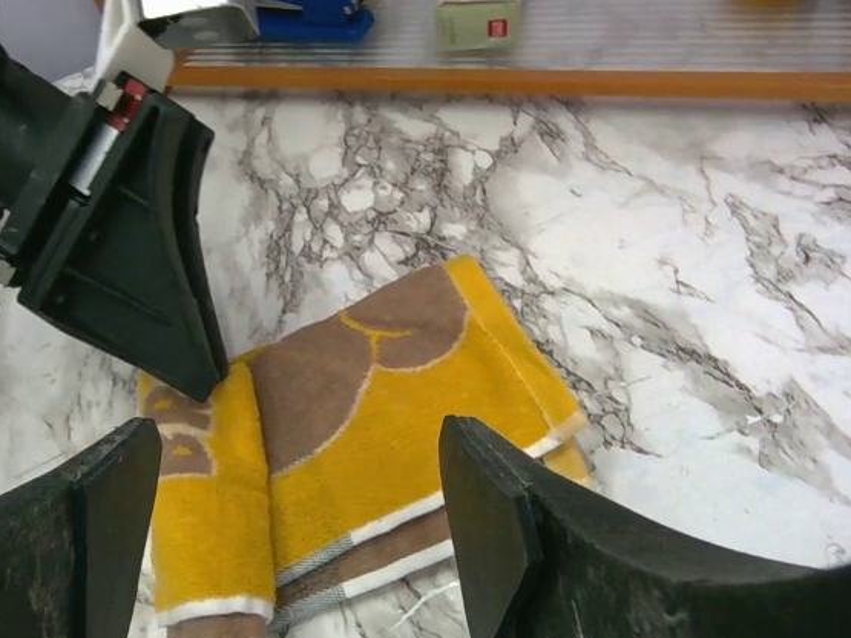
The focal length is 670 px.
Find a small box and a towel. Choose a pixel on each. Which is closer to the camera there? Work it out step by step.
Small box: pixel (477, 11), depth ≈ 43.0 cm
Towel: pixel (301, 522), depth ≈ 28.9 cm
Depths: 28.9 < 43.0
Closer to the camera: towel
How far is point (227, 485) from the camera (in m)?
0.28
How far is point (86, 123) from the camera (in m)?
0.25
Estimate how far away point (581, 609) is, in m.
0.07
